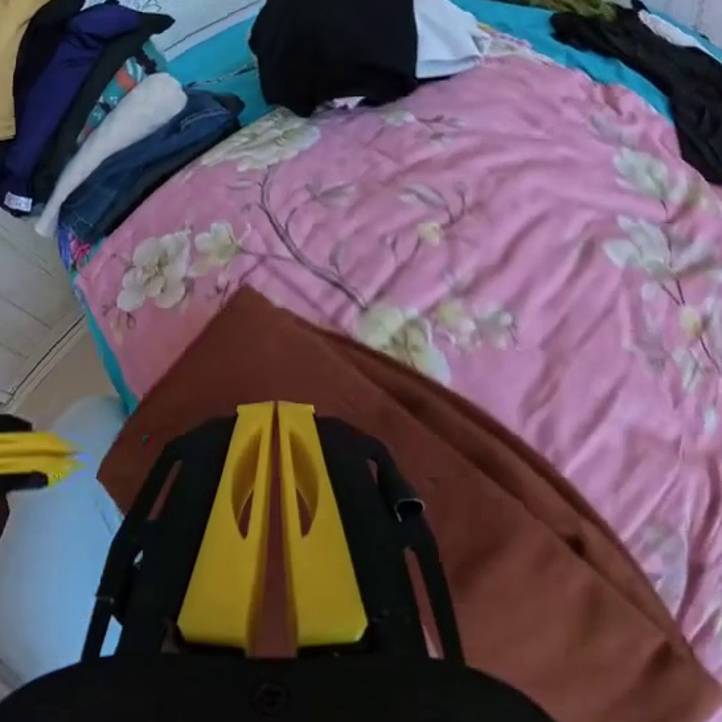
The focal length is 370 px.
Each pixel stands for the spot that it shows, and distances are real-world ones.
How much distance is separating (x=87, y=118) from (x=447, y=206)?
18.00 inches

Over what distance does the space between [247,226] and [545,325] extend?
0.995 feet

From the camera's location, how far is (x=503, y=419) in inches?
10.68

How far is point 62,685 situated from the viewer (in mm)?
29

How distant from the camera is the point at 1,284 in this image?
800mm

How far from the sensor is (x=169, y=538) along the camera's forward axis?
63mm

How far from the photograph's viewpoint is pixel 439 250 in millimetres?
333

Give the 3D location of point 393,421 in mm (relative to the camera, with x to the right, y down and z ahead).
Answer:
(23, 40, 253)

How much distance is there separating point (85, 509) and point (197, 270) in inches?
11.09

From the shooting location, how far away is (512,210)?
0.349 meters

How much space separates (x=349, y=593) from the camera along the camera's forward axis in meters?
0.061

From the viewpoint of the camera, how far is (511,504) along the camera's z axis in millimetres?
224

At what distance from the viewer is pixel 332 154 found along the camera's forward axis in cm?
42.3

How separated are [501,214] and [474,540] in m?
0.289

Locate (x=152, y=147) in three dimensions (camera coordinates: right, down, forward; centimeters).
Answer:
(-27.0, -31.2, 42.3)

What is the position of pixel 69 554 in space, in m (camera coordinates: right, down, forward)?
(-0.273, 0.186, 0.249)

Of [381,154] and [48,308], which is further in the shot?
[48,308]

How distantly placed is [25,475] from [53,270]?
119.4 centimetres

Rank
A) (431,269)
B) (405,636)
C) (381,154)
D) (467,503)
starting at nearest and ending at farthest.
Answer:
(405,636) → (467,503) → (431,269) → (381,154)

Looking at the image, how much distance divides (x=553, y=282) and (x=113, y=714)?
1.224 ft

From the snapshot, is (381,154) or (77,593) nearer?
(77,593)

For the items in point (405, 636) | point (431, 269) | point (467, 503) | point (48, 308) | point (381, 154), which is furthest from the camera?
point (48, 308)

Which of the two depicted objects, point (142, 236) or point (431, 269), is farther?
point (142, 236)
